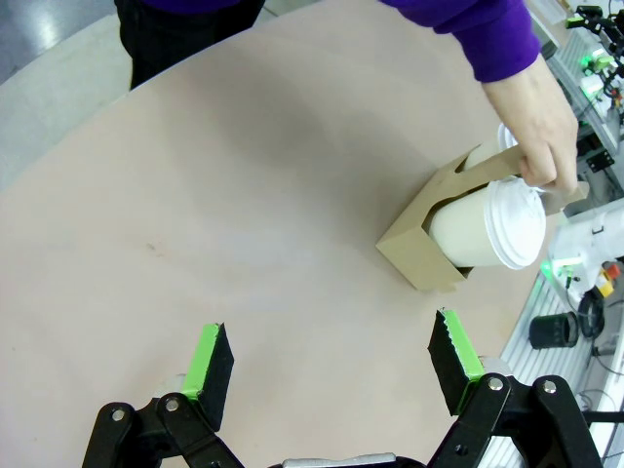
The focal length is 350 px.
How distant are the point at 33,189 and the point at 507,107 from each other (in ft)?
1.543

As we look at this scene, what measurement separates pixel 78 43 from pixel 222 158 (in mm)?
1574

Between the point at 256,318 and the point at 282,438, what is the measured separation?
0.135 metres

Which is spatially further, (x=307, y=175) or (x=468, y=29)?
(x=307, y=175)

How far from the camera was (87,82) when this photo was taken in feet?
4.011

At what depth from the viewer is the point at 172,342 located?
32.8 cm

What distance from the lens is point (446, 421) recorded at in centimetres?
40.5

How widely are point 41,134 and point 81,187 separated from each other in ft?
3.997

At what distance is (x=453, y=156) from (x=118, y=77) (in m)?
1.434

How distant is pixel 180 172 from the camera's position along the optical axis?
14.82 inches

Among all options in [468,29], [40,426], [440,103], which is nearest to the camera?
[468,29]

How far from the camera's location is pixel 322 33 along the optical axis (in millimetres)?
507

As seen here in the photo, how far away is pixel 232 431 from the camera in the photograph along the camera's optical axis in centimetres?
32.2

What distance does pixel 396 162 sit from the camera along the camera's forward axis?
0.482 meters

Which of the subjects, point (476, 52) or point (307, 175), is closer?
point (476, 52)

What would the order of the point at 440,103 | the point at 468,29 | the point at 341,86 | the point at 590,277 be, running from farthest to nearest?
the point at 590,277, the point at 440,103, the point at 341,86, the point at 468,29

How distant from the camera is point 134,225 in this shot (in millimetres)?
344

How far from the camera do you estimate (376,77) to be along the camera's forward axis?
0.519m

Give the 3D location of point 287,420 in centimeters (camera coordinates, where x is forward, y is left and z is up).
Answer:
(34.4, 2.6, -19.4)

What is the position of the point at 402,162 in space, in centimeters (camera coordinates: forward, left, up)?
(48.6, -12.9, 11.0)

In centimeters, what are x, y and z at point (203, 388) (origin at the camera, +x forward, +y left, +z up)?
(9.8, 3.3, -4.5)

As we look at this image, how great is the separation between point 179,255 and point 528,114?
13.65 inches

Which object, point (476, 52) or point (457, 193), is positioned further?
point (457, 193)
